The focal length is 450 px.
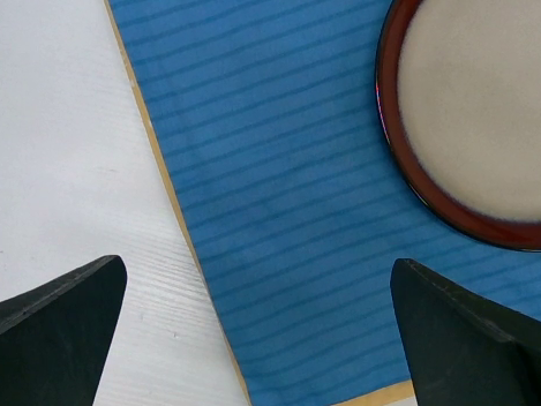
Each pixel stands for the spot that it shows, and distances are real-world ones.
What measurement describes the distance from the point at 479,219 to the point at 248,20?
0.186 m

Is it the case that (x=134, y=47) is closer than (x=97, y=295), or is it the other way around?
(x=97, y=295)

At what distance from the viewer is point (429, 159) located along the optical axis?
27.7cm

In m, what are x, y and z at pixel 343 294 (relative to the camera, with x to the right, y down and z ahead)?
(0.046, 0.058, 0.284)

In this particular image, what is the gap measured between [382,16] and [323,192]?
0.367 feet

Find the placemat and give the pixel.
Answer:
(257, 162)

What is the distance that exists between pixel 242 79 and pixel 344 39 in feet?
0.217

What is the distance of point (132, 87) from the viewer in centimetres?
28.0

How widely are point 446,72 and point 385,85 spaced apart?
0.135ft

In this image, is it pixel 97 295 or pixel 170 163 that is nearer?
pixel 97 295

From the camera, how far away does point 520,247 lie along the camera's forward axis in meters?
0.273

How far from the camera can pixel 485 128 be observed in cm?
27.6

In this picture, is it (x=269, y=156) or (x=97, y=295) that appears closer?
(x=97, y=295)

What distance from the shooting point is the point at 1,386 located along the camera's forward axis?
0.273 feet

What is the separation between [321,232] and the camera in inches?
11.11

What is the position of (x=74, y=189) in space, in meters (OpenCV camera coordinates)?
(-0.124, -0.008, 0.286)

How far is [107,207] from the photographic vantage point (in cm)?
28.7

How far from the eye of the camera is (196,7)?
0.274 m
